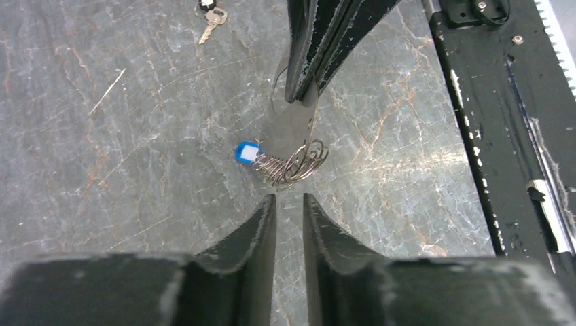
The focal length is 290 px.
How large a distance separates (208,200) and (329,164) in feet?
0.431

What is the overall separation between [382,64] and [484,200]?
7.01 inches

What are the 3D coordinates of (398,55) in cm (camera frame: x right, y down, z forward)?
(12.0, -12.3, 33.3)

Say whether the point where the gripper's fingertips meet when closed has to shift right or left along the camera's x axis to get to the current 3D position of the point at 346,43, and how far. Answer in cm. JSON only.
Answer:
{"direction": "right", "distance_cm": 2.2}

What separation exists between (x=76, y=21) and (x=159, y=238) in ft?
1.016

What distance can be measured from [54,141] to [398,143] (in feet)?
1.275

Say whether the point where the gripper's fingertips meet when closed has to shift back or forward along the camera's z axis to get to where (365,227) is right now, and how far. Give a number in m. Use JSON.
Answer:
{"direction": "forward", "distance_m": 0.140}

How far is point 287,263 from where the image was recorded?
0.286 meters

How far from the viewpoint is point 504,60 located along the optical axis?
1.047ft

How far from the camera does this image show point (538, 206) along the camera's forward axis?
28.2 centimetres

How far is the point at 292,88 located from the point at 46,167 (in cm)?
34.7

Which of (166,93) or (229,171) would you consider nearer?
(229,171)

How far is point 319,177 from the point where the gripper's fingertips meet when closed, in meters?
0.159

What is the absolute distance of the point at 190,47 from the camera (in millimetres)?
356

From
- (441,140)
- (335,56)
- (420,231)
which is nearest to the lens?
(335,56)

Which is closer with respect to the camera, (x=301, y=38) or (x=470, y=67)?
(x=301, y=38)

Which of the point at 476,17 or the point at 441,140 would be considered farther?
the point at 476,17

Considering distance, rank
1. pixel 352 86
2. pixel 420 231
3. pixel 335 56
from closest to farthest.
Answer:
pixel 335 56 → pixel 420 231 → pixel 352 86

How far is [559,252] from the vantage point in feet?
0.884

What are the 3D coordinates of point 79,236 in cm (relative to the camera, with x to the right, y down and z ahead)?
(-22.6, 7.6, 30.8)

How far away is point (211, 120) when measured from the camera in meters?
0.330

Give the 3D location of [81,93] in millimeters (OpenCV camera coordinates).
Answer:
(-255, -85, 352)

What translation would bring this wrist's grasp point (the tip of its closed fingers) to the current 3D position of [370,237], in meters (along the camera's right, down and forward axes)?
(0.078, 0.053, 0.137)

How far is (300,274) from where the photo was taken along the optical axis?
28.3 centimetres

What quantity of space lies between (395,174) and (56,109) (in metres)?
0.399

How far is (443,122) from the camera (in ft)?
1.015

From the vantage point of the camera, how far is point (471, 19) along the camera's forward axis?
329 mm
